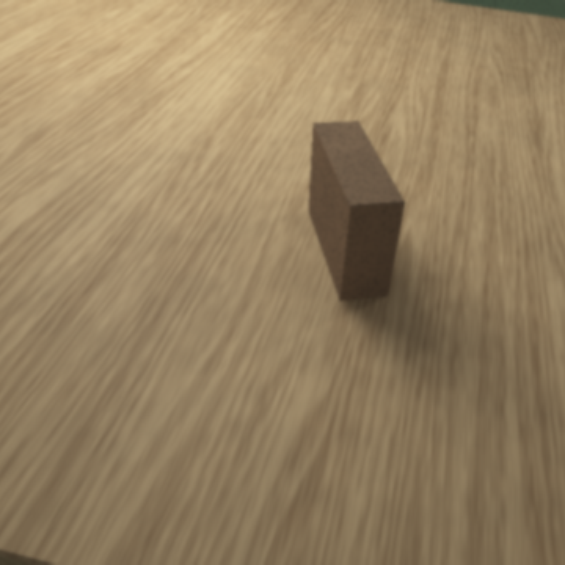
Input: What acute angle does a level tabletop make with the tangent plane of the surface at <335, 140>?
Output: 0 degrees
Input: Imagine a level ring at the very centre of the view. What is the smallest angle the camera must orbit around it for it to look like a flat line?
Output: 41 degrees
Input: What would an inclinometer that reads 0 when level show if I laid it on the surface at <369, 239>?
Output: 90 degrees
